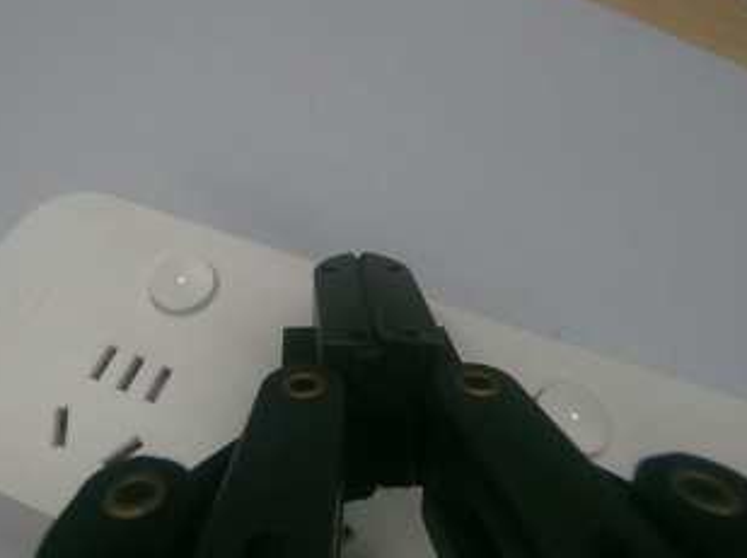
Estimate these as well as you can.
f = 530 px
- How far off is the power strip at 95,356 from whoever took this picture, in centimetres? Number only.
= 10.5
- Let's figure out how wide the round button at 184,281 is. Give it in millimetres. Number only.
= 14
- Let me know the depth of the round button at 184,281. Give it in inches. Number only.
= 4.4
